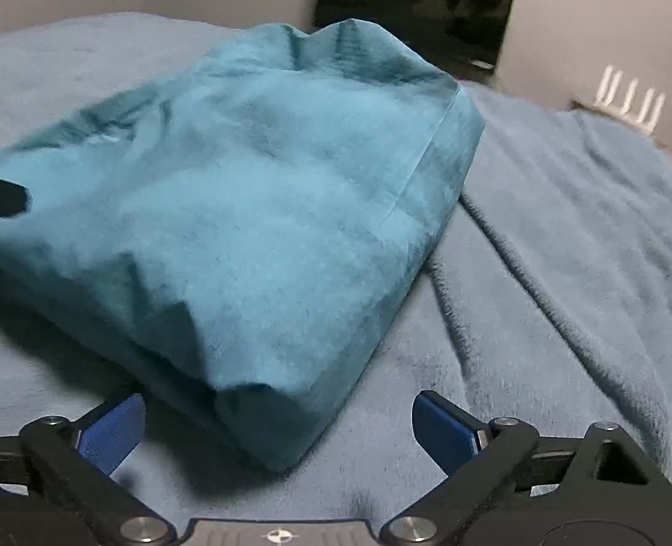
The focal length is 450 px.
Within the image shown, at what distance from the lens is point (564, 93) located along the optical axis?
175.9 centimetres

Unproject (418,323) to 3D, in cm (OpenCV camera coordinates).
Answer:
(5.3, 3.2, 28.5)

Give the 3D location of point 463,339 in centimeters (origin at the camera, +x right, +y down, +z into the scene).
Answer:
(8.0, 4.1, 27.5)

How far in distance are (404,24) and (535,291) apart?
5.980 feet

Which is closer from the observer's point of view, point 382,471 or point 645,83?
point 382,471

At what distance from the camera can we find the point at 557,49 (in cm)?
167.7

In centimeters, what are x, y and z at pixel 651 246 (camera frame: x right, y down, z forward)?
(40.4, -3.2, 47.2)

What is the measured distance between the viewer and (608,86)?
5.441ft

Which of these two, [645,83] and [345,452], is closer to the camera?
[345,452]

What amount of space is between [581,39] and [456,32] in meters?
0.593

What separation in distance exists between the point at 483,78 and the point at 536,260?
1762 mm

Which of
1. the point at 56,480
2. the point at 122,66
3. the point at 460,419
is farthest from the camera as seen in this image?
the point at 122,66

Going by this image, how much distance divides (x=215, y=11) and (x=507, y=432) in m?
2.585

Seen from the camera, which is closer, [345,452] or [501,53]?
[345,452]

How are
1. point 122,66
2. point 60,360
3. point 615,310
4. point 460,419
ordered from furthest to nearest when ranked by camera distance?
point 122,66 > point 615,310 > point 60,360 > point 460,419

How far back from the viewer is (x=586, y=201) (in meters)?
0.538

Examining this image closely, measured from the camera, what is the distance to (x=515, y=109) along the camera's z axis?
0.849 m

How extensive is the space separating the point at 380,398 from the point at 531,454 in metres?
0.161

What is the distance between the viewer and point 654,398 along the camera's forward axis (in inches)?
9.47

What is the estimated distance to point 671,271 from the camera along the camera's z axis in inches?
16.89

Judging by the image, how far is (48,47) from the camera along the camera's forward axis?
0.645 meters

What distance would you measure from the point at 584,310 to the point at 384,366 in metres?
0.187

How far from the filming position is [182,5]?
2.141 m
